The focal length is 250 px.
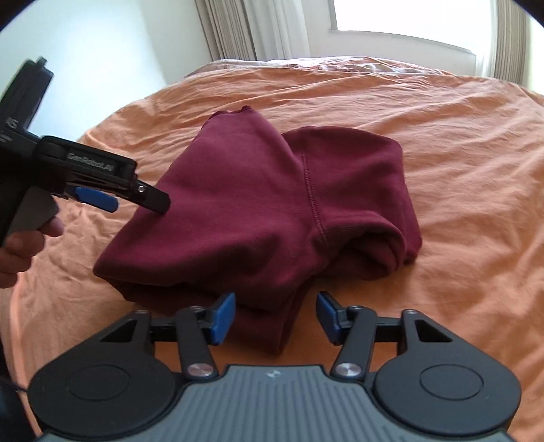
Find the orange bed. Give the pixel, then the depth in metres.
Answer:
[458, 177], 0.243 metres

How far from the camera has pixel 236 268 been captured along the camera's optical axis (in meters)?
0.182

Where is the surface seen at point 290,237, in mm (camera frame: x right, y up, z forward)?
(12, 1, 189)

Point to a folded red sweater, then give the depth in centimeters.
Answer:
(258, 211), 21.2 centimeters

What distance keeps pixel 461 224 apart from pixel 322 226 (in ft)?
0.487

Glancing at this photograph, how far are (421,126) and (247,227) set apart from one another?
323mm

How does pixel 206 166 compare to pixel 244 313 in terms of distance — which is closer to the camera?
pixel 244 313

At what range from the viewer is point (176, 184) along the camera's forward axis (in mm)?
242

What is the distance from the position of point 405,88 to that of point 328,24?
82.80 inches

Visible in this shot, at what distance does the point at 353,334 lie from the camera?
7.5 cm

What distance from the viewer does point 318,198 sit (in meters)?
0.212

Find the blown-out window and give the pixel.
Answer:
[404,24]

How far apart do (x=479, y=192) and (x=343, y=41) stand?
7.848ft

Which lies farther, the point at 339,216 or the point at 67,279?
the point at 67,279

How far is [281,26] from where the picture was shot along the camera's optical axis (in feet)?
5.750

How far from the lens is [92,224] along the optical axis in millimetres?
337

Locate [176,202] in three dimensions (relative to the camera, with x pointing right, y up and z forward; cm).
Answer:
(-9.1, 3.3, 22.3)

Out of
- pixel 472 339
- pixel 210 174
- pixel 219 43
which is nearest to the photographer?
pixel 472 339

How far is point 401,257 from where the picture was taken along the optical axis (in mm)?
170

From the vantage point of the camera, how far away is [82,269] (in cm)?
27.4
